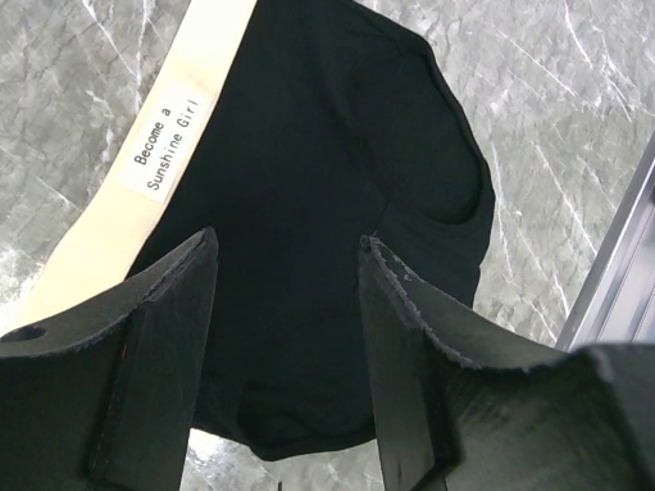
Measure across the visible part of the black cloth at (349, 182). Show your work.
Real size ~ 27.4 cm
Opposite edges: (231, 437), (417, 36)
Apparent size = sqrt((417 - 231)**2 + (437 - 36)**2) = 442 px
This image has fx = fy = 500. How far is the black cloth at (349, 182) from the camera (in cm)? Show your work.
Depth = focal length * real size / apparent size = 500 * 27.4 / 442 = 31.0 cm
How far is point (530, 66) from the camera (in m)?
0.38
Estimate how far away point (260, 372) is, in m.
0.27
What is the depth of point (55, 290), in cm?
25.3
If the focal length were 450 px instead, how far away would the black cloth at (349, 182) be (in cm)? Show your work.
Depth = focal length * real size / apparent size = 450 * 27.4 / 442 = 27.9 cm
